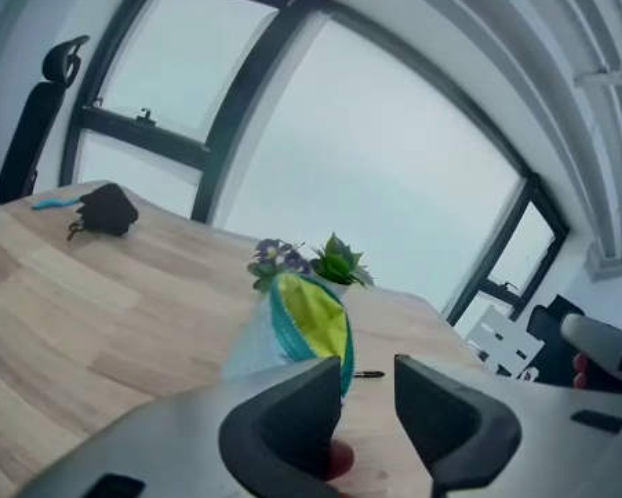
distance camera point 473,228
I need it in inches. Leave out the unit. 42.5
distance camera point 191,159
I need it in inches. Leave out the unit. 33.2
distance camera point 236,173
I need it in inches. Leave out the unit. 37.9
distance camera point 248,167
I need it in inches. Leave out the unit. 37.6
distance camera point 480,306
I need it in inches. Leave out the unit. 49.1
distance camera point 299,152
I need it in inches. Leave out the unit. 36.8
